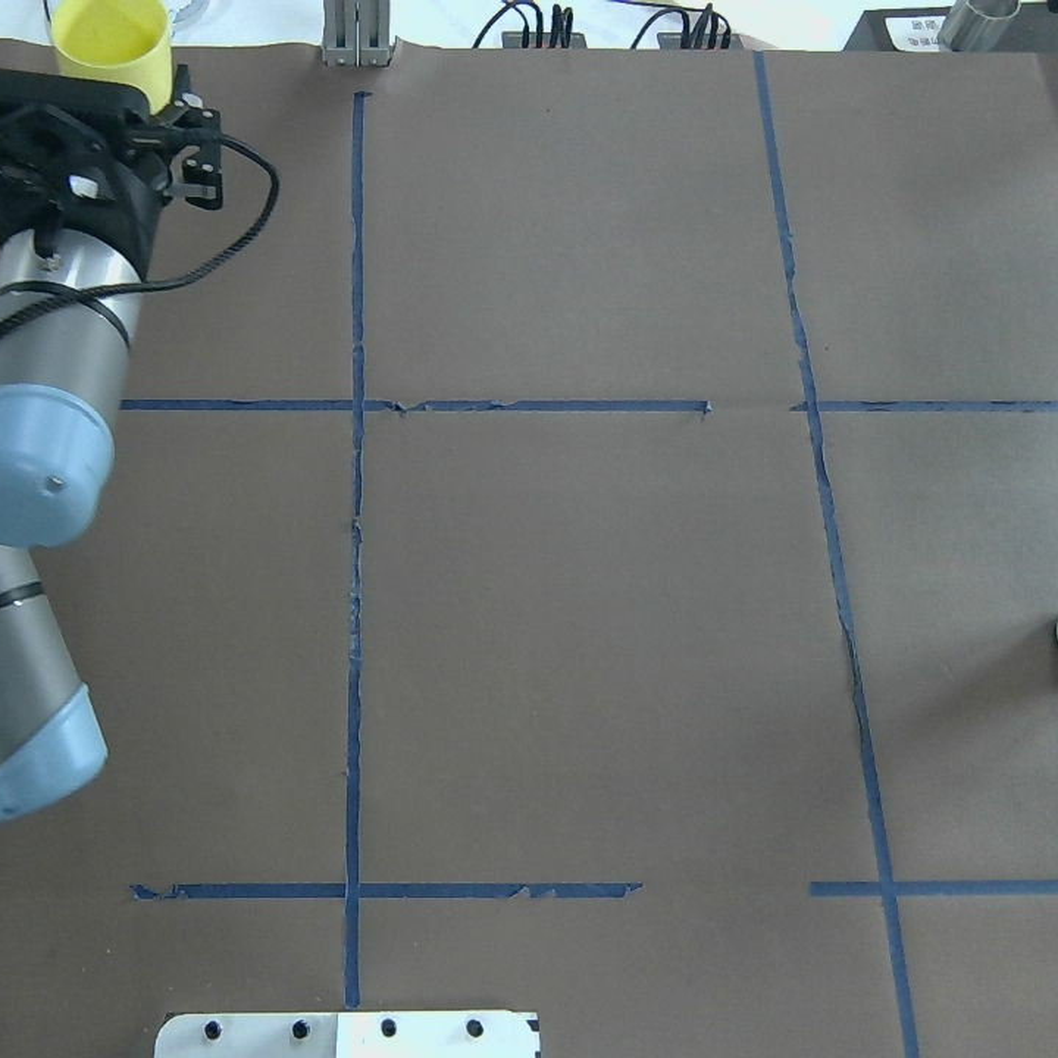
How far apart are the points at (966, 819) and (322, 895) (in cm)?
49.2
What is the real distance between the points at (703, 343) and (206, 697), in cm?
53.5
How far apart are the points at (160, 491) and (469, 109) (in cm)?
49.4
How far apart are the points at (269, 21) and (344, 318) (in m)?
0.489
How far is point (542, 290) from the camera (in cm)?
94.0
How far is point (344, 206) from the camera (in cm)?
97.3
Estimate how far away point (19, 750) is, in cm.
52.9
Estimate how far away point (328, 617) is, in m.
0.828
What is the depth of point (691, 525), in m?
0.860
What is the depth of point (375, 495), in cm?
86.4
